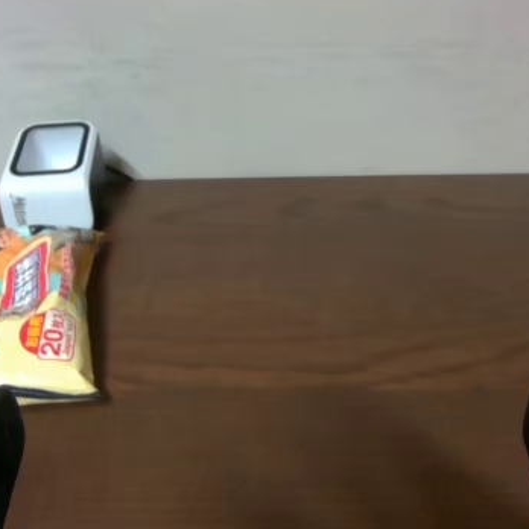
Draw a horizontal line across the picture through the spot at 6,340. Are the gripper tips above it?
no
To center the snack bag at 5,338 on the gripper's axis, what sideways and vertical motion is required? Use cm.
16.0 cm to the left; 10.0 cm down
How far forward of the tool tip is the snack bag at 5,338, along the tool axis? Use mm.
178 mm
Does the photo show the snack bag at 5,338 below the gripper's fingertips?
no
